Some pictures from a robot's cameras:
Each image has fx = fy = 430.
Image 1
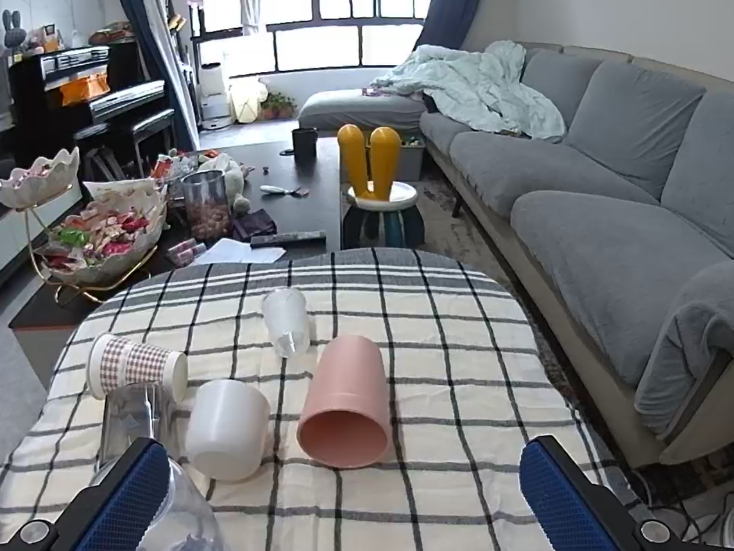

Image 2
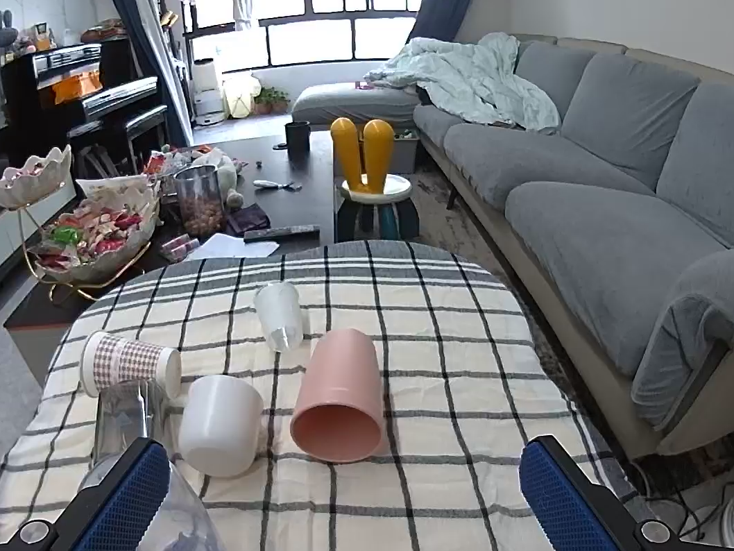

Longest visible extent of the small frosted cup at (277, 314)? 0.082 meters
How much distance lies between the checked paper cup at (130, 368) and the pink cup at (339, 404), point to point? 0.213 meters
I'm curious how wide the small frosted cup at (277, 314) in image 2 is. 0.047 meters
